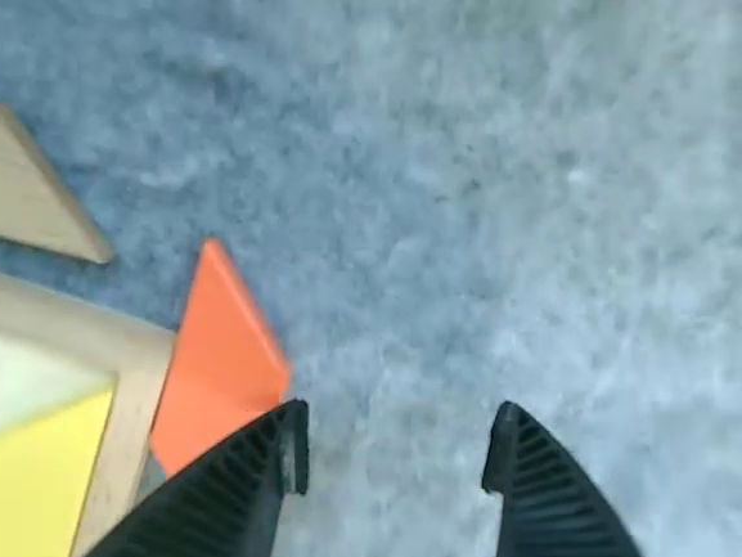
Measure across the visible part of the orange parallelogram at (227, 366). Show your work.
Physical size ≈ 2.5 cm
Endpoints: (174, 352), (287, 383)
Size in the image = √((287 − 174)² + (383 − 352)²) = 117 px
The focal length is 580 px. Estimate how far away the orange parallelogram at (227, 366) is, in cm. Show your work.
Depth = focal length × physical size / size in the image = 580 × 2.5 / 117 = 12.4 cm
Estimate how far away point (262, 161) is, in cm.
11.7
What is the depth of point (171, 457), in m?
0.132
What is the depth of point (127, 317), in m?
0.128
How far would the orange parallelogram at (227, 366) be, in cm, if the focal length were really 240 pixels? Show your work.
Depth = focal length × physical size / size in the image = 240 × 2.5 / 117 = 5.1 cm
